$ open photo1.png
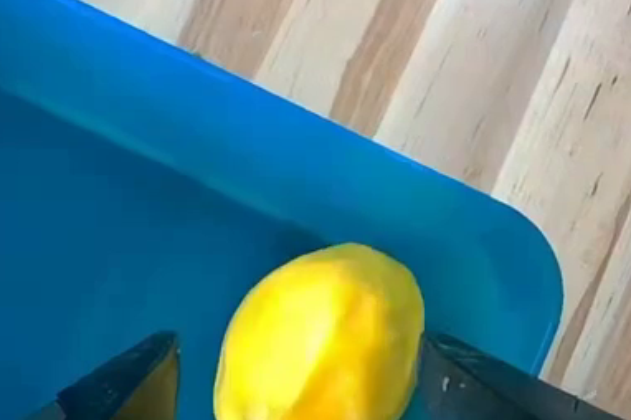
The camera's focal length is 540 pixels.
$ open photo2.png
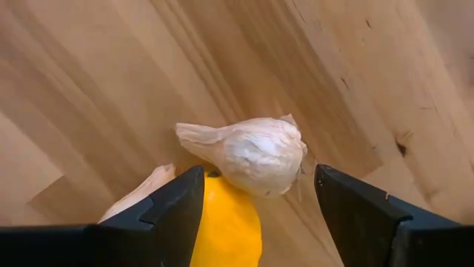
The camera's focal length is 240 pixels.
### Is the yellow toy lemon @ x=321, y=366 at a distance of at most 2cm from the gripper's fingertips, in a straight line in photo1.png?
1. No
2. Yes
2

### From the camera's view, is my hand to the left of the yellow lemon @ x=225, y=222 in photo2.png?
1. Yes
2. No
2

